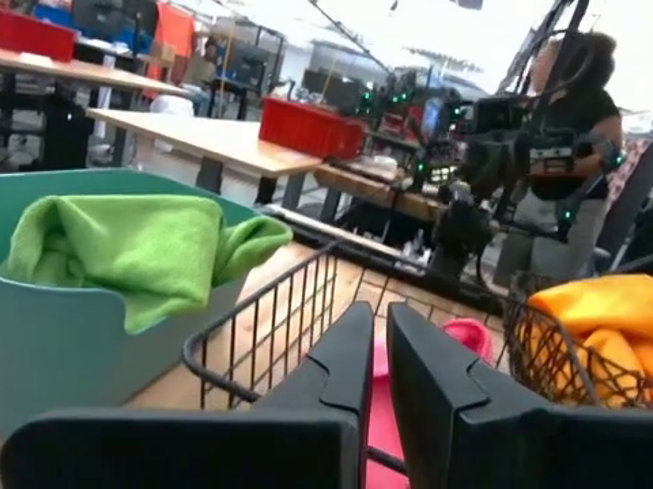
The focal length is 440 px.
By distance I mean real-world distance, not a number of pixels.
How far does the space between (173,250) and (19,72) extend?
2476 millimetres

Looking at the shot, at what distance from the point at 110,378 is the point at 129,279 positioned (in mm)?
71

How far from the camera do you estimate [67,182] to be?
1.387 ft

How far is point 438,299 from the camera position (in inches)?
28.00

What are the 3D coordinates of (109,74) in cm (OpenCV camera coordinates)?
(-148.5, -117.0, 306.3)

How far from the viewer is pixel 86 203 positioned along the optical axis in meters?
0.36

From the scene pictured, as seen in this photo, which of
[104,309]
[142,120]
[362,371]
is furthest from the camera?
[142,120]

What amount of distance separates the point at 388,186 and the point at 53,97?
8.292 feet

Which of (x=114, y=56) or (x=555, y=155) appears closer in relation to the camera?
(x=555, y=155)

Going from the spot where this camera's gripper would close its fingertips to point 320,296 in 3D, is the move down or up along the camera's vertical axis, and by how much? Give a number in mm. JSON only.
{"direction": "down", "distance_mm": 51}

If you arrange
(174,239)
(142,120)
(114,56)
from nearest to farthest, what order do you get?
(174,239), (142,120), (114,56)

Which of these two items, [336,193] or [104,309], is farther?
[336,193]

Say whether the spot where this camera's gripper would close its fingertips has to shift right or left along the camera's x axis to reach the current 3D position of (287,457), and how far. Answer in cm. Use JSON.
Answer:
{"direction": "left", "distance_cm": 1.7}

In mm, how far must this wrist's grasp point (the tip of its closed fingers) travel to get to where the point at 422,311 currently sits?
554

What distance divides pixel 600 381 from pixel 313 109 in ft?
6.24

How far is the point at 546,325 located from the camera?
16.85 inches

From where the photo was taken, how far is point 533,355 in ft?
1.49

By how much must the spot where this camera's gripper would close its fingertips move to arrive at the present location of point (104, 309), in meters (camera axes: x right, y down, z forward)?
(-0.141, 0.017, 0.146)

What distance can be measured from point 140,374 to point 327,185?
1.56 meters

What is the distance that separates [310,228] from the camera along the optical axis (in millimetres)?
847

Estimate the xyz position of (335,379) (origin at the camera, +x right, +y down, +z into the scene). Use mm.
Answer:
(1, 20, 66)

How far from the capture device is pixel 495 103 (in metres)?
0.57

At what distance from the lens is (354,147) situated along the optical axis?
7.694 feet

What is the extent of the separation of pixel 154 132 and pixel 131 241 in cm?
135.5

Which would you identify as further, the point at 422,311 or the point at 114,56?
the point at 114,56

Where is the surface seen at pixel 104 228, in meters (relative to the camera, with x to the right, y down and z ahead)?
(-0.175, -0.012, 0.352)

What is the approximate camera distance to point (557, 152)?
0.54 m
